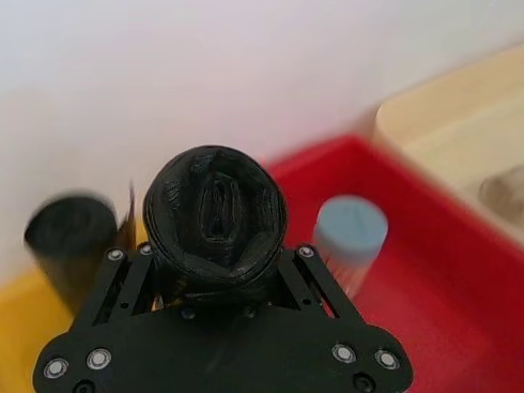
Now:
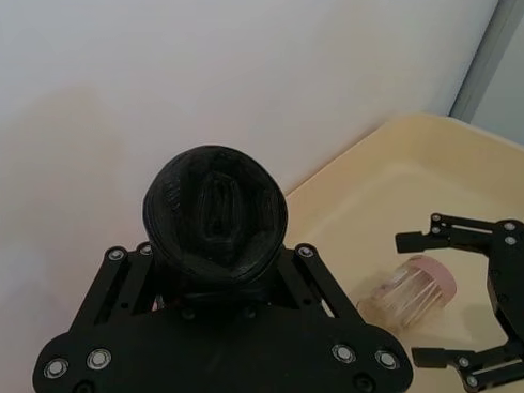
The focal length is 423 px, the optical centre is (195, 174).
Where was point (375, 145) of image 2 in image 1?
[517, 61]
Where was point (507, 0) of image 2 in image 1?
out of view
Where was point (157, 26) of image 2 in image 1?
out of view
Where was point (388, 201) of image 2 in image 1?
[522, 121]
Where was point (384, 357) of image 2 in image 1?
on the gripper
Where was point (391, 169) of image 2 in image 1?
out of view
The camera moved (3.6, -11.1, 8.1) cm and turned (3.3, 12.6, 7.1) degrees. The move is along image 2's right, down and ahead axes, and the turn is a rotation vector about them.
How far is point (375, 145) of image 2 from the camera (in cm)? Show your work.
Match in image 1: (517, 61)
Lens distortion: small
Corrected for the turn = (517, 61) rotated by (-3.3, -12.6, -7.1) degrees = (374, 70)
Parallax in y = 70 − 145 = -75 px
Pixels from centre = 70 − 174 = -104 px
Depth = (focal length × move down − pixels from centre × move ahead) ÷ parallax = (423 × (-11.1) − (-104) × 8.1) ÷ (-75) = (-4695.3 − (-842.4)) ÷ (-75) = -3852.9 ÷ (-75) = 51.4 cm
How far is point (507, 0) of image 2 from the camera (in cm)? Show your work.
Match in image 1: out of view, so can't triangulate
Depth by eye ≈ 56.3 cm
